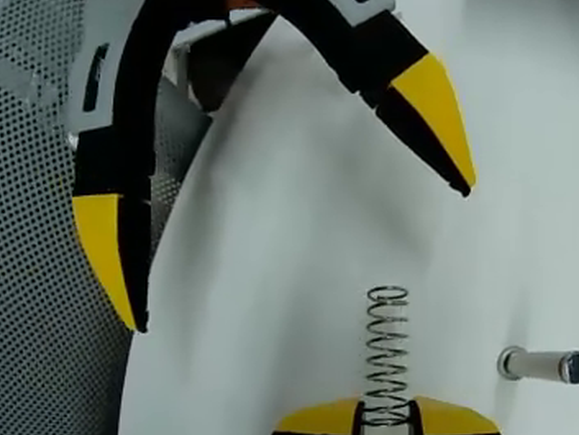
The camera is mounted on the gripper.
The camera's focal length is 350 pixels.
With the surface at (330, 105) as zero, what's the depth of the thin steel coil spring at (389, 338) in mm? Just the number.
-57
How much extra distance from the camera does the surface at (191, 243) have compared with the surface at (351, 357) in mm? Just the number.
40
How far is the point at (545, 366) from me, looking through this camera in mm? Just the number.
87
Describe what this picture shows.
Above a white surface, a black gripper with yellow-tipped fingers reaches in from the top, while a metal coil spring stands between two yellow and black tips at the bottom, with a metal rod at the right and a grey perforated surface at the left.
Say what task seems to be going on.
A robot seems to be handling a metal coil spring, perhaps to place it or pass it between grippers.
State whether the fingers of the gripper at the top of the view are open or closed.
They are spread wide open.
